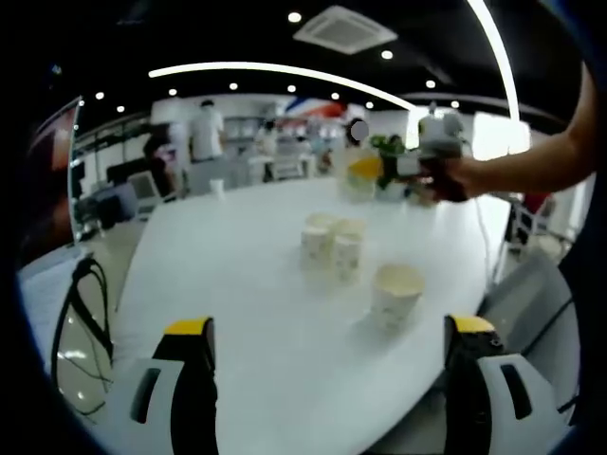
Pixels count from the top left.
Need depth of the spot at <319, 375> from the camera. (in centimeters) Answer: About 20.5cm.
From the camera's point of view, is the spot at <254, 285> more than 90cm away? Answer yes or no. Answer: No.
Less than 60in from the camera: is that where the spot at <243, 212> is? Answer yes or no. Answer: Yes.
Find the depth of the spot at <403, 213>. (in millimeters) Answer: About 769mm.
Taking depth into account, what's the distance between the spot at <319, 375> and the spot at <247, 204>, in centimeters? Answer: About 75.5cm.
